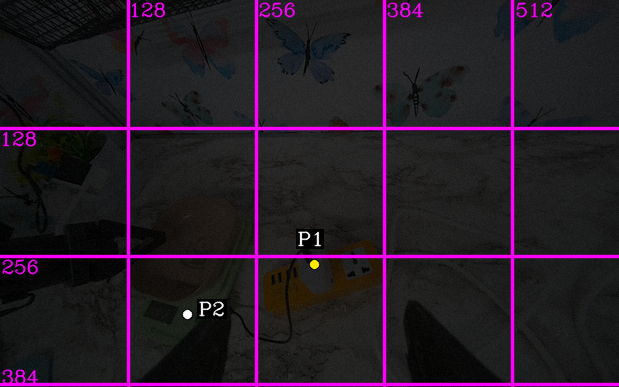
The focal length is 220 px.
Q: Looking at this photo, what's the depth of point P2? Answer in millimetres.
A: 323 millimeters.
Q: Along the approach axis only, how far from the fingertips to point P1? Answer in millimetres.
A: 120 millimeters.
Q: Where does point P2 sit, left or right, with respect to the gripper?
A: Left.
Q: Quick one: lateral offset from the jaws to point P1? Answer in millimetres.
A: 3 millimeters to the right.
